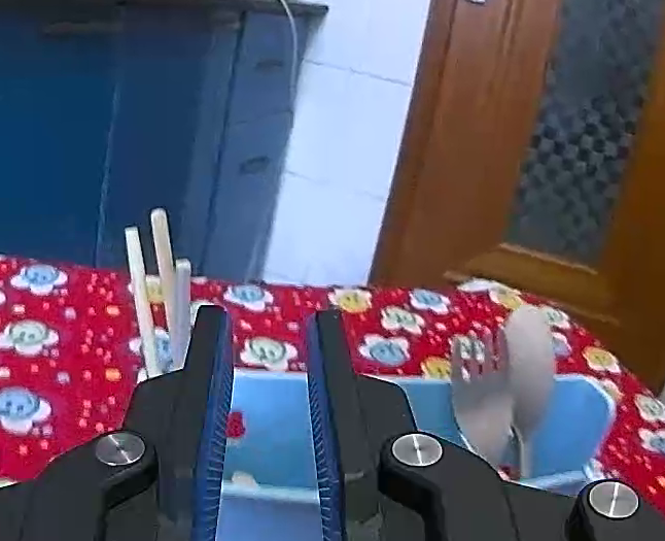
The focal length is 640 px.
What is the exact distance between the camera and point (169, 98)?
3.284ft

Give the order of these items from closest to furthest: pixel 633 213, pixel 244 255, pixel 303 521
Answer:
1. pixel 303 521
2. pixel 633 213
3. pixel 244 255

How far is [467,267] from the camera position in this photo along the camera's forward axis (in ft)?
5.15

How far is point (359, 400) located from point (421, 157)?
4.778ft

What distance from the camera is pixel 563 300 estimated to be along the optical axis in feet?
5.05

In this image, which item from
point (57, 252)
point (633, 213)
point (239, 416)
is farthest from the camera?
point (633, 213)

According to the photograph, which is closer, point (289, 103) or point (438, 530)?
point (438, 530)

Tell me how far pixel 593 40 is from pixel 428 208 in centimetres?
56.8

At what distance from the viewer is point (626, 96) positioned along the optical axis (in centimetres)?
133.5

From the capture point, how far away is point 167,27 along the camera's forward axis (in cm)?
91.5

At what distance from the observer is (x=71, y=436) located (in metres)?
0.30

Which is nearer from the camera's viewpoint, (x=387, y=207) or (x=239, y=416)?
(x=239, y=416)

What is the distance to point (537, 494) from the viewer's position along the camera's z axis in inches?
3.14

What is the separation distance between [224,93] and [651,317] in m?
1.17

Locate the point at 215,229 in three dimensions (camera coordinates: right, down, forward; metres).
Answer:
(-0.252, -0.087, 1.360)

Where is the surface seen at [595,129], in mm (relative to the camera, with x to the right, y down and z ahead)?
(625, -309, 1382)

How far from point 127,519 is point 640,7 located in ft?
4.98

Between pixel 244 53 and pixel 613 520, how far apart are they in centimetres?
123.0

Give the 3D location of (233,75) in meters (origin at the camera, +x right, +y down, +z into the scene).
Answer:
(-0.192, -0.376, 1.185)

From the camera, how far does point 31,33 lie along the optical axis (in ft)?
2.11

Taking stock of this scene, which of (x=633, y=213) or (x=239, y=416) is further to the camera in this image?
(x=633, y=213)

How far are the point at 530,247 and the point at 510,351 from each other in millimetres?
1344

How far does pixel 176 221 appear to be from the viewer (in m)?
1.18
